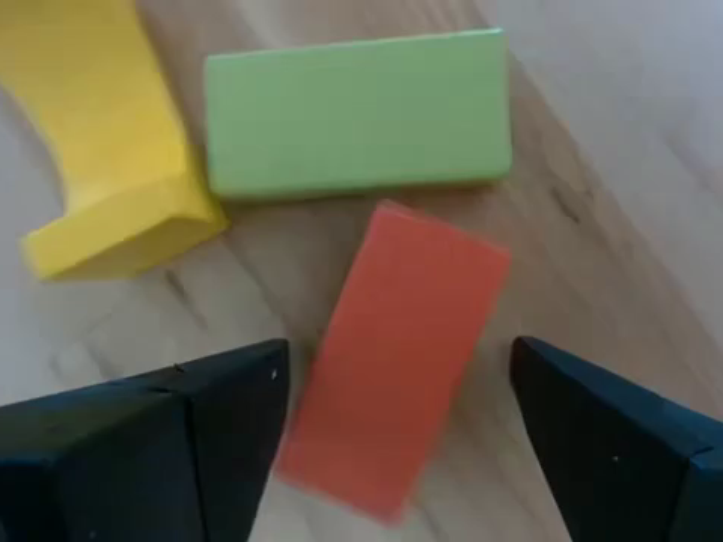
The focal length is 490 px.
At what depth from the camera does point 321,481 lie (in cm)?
9.6

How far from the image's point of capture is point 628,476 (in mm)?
67

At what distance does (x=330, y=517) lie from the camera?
112 millimetres

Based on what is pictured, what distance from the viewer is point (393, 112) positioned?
95mm

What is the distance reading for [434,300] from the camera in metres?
0.095

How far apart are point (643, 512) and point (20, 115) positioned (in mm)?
150

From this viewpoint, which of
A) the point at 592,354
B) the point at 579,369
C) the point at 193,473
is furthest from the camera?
the point at 592,354

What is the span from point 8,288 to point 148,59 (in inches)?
2.63

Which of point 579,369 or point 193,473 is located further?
point 579,369

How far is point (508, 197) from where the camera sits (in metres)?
0.108

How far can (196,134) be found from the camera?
0.114 meters

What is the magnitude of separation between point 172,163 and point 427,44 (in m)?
0.054

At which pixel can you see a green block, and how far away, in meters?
(356,113), 0.096 meters

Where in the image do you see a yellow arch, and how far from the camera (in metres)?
(100, 131), 0.093 metres

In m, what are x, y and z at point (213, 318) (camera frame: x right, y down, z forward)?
(-0.035, 0.011, 0.114)

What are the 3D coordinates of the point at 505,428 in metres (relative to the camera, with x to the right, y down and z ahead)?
(0.032, 0.035, 0.109)

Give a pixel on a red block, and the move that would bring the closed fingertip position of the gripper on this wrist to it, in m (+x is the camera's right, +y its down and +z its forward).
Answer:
[395,359], offset (-0.003, -0.003, -0.014)

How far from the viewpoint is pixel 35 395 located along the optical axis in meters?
0.118

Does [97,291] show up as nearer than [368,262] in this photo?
No
